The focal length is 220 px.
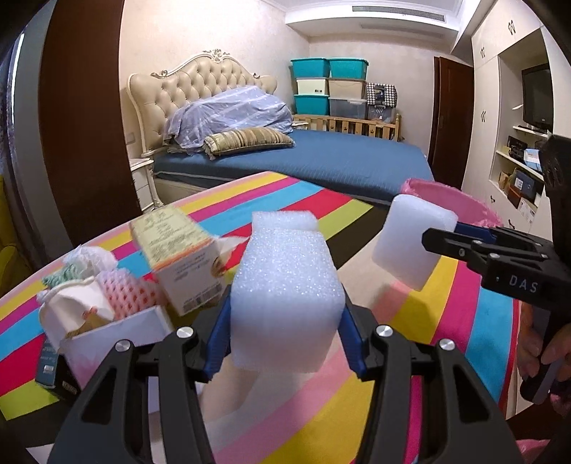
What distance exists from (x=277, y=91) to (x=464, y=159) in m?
3.251

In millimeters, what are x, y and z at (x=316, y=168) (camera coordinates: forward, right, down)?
(1012, 145, -298)

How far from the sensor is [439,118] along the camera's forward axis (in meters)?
2.626

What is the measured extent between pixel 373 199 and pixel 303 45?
4.082 metres

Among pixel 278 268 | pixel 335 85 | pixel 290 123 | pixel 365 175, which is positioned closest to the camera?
pixel 278 268

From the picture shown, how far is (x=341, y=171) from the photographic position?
0.981 meters

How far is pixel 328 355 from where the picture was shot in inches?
6.26

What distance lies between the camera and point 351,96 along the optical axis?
275.6cm

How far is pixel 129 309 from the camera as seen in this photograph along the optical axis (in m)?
0.148

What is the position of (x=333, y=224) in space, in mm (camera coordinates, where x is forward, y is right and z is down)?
(332, 73, -11)

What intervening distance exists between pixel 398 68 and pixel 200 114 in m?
3.538

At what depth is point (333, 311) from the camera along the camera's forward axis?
94 millimetres

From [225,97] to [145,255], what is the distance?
75.66 inches

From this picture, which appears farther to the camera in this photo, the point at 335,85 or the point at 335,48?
the point at 335,48

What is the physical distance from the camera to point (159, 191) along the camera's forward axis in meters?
1.649

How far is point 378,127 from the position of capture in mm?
2801

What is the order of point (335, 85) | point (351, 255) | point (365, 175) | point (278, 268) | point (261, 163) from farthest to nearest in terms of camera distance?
point (335, 85) → point (261, 163) → point (365, 175) → point (351, 255) → point (278, 268)

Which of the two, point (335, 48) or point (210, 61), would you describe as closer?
point (210, 61)

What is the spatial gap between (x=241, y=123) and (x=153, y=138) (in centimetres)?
77.4

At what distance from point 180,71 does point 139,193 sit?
1.238 m

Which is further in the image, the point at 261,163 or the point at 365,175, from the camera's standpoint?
the point at 261,163

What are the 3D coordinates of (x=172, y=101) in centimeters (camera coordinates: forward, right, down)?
(153.3, -99.9, -116.3)

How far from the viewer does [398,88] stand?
2944 millimetres
